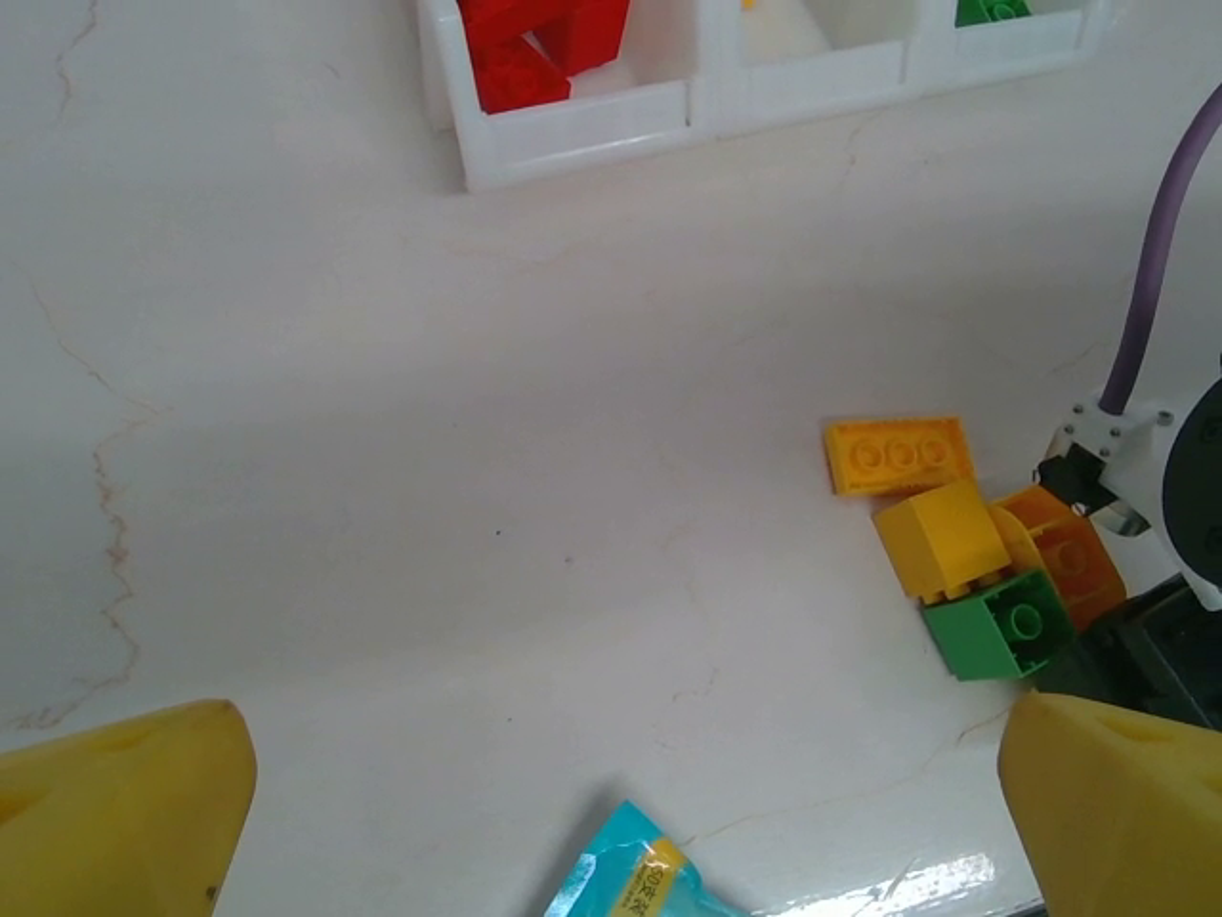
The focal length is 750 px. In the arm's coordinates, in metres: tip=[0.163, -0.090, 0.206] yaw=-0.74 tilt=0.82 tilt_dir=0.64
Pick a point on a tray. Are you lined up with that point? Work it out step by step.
Tray: at (573, 149)
Spot straight below the gripper: (516, 733)
Error right in the image ≈ 0.013 m
Error up in the image ≈ 0.235 m
Image right, in the arm's axes = (cos(yaw), sin(yaw)) = (cos(-0.74), sin(-0.74)) = (0.738, -0.674)
Image up, in the arm's axes = (-sin(yaw), cos(yaw)) = (0.674, 0.738)
Move = error right · image right + error up · image up = 0.013 · (0.738, -0.674) + 0.235 · (0.674, 0.738) = (0.168, 0.165) m
Target = tip + move = (0.163, -0.090) + (0.168, 0.165) = (0.331, 0.075) m
Distance to move = √(0.168² + 0.165²) = 0.235 m
Lined up (within 0.02 m)? 0.235 ≥ 0.02, so no
